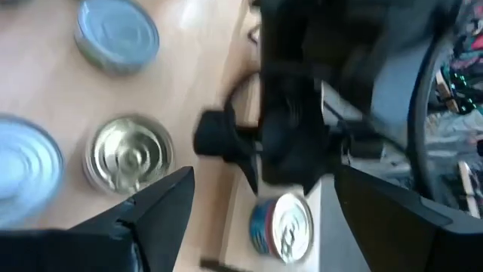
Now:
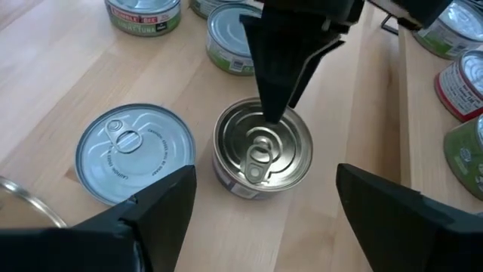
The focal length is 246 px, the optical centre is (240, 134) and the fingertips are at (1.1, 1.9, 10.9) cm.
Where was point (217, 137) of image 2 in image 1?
[90, 151]
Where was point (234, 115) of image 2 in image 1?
[107, 132]
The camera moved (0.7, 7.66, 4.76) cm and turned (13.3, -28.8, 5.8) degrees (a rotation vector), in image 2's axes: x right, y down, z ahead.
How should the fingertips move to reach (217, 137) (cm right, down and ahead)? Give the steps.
Match in image 1: (90, 151)
Lens distortion: small
With the camera's turn undone = (90, 151) rotated by (-13.3, 28.8, -5.8) degrees = (231, 212)
Parallax in y = 212 − 137 = 75 px
Pixels from centre = 212 − 134 = 78 px
Depth = (focal length × move down − pixels from centre × move ahead) / parallax = (246 × 7.66 − 78 × 4.76) / 75 = (1884.36 − 371.28) / 75 = 1513.08 / 75 = 20.2 cm
Right of the camera = (x − centre x) × depth / focal length = (217 − 240) × 20.2 / 246 = -1.9 cm
Down from the camera = (y − centre y) × depth / focal length = (137 − 134) × 20.2 / 246 = 0.2 cm
From the fingertips = (right, down, depth) − fingertips = (-1.9, 0.2, 20.2) − (1.1, 1.9, 10.9) = (-3.0, -1.7, 9.3) cm
Between the fingers? no
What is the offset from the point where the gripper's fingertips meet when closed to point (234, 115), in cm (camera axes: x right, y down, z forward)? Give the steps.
Match in image 1: (107, 132)
Lens distortion: small
With the camera's turn undone = (107, 132) rotated by (-13.3, 28.8, -5.8) degrees = (244, 194)
Parallax in y = 194 − 115 = 79 px
Pixels from centre = 194 − 134 = 60 px
Depth = (focal length × move down − pixels from centre × move ahead) / parallax = (246 × 7.66 − 60 × 4.76) / 79 = (1884.36 − 285.6) / 79 = 1598.76 / 79 = 20.2 cm
Right of the camera = (x − centre x) × depth / focal length = (234 − 240) × 20.2 / 246 = -0.5 cm
Down from the camera = (y − centre y) × depth / focal length = (115 − 134) × 20.2 / 246 = -1.6 cm
From the fingertips = (right, down, depth) − fingertips = (-0.5, -1.6, 20.2) − (1.1, 1.9, 10.9) = (-1.6, -3.5, 9.3) cm
Between the fingers? no
